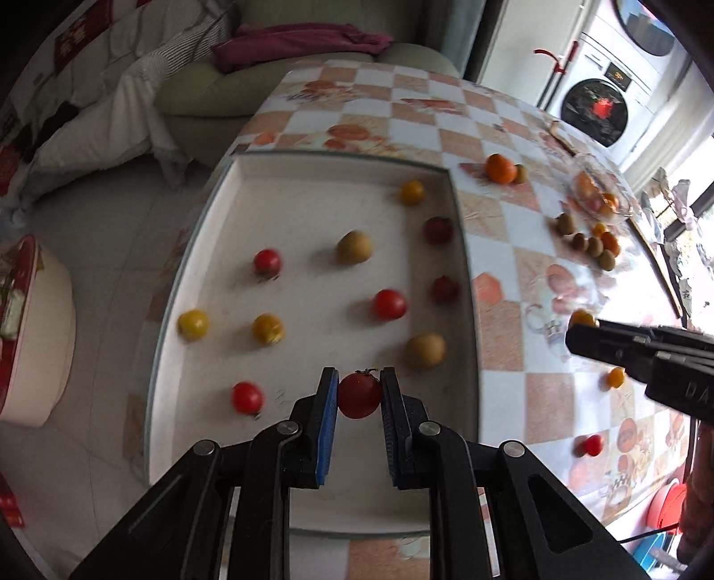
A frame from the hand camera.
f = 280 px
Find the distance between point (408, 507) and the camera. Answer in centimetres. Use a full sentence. From where the picture was taken, point (408, 507) is about 14.9 cm away.
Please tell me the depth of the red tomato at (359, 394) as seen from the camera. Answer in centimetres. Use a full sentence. From the viewpoint of this photo, the red tomato at (359, 394) is 11.1 cm away.
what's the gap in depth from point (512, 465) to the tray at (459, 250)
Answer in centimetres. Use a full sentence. The range offset of the tray at (459, 250) beyond point (512, 465) is 14.4 cm.
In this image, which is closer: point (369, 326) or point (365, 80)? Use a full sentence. Comparing how far point (369, 326) and point (365, 80) are from the camera, the nearer is point (369, 326).
